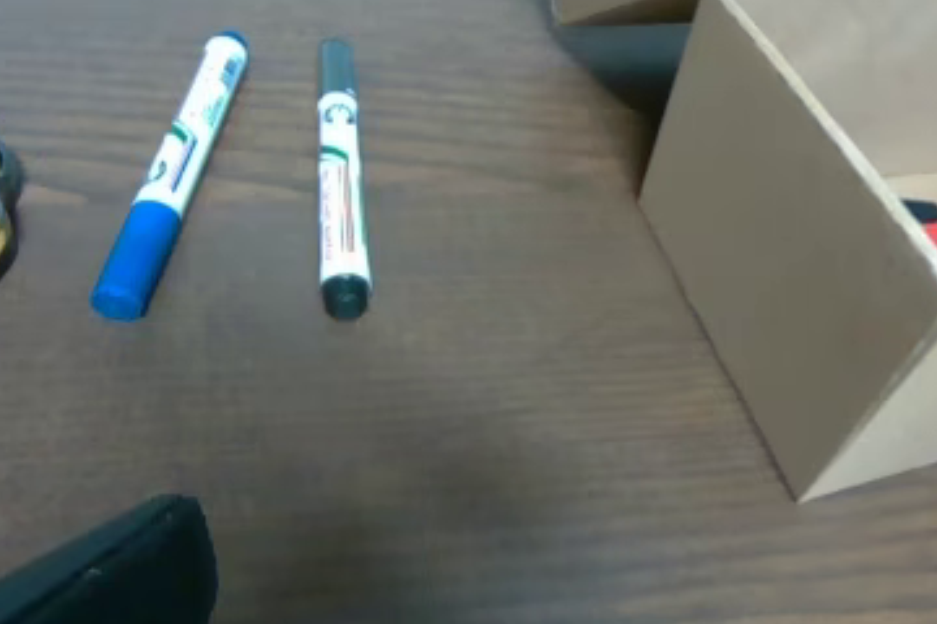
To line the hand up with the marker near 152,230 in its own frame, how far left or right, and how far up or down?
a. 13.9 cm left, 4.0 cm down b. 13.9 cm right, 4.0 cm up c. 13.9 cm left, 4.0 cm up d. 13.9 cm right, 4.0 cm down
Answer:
a
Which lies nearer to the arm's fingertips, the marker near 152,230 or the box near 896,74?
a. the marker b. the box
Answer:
a
